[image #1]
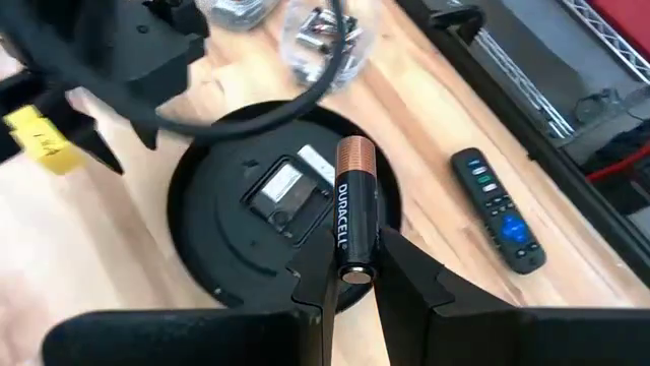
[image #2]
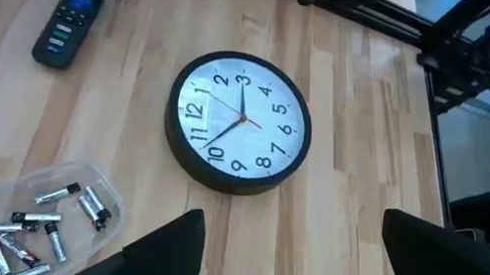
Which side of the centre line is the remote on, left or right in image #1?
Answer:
Right.
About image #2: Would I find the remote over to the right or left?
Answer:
Left.
